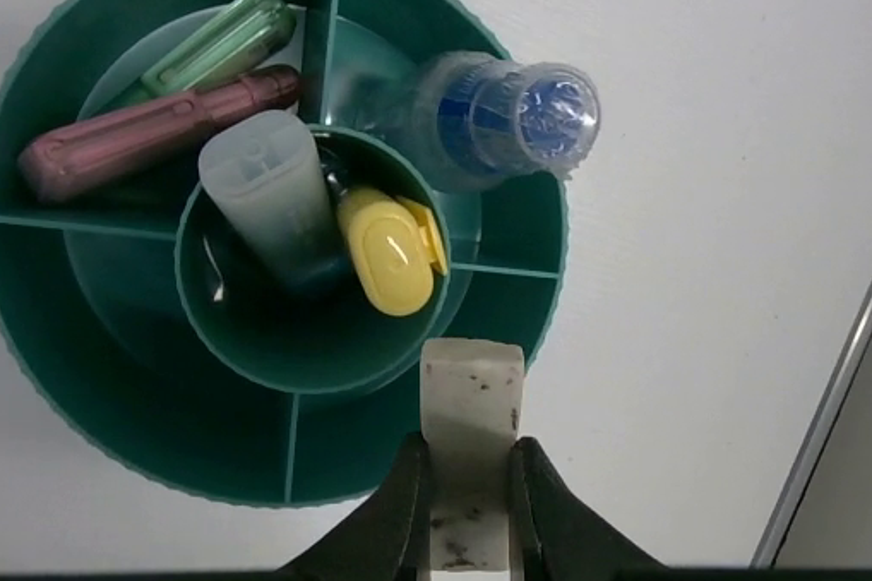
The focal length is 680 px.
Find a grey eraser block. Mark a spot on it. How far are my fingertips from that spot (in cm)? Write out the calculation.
Where the fingertips would meet: at (474, 446), depth ≈ 14.9 cm
Grey eraser block: at (471, 401), depth ≈ 12.9 cm
Ahead = object depth − fingertip depth = 12.9 − 14.9 = -2.0 cm
Right of the fingertips ≈ 0.0 cm
Down from the fingertips ≈ -1.1 cm
Total distance = √(ahead² + right² + down²) = √((-2.0)² + 0.0² + (-1.1)²) = 2.3 cm
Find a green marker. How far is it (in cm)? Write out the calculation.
Position in the image: (218, 41)
Edge pixels: (154, 97), (286, 3)
Apparent size = √((286 − 154)² + (97 − 3)²) = 162 px
True size ≈ 4.5 cm
Depth = focal length × true size / apparent size = 680 × 4.5 / 162 = 18.9 cm
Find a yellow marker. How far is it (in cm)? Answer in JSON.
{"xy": [386, 254], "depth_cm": 13.3}
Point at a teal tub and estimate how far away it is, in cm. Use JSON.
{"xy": [29, 357], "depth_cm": 15.9}
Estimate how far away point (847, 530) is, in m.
0.432
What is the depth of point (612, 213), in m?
0.310
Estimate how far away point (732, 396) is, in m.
0.364
